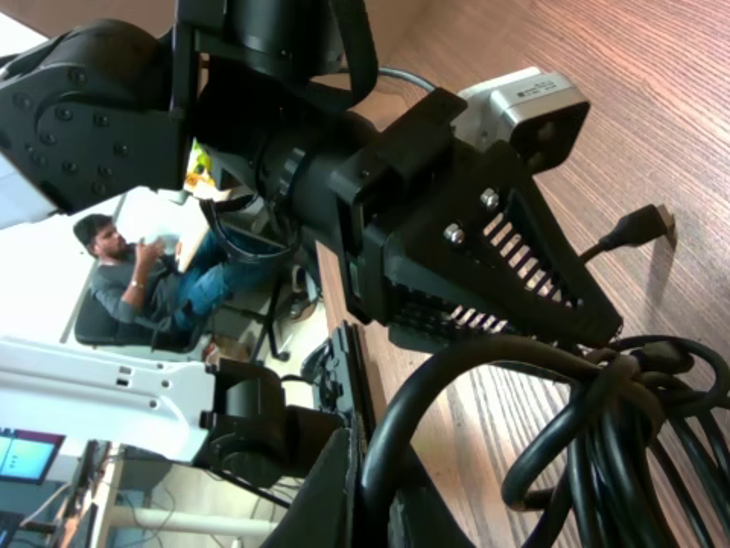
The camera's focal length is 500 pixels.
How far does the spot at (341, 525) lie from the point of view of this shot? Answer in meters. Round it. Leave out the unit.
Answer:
0.06
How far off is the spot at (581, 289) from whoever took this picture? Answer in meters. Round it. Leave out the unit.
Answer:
0.17
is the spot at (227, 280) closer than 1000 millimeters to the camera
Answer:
No.
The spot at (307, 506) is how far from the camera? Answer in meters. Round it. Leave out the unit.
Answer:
0.06
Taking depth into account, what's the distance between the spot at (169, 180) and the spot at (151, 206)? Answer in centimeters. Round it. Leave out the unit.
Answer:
258
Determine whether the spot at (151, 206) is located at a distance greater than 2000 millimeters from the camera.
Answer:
Yes.
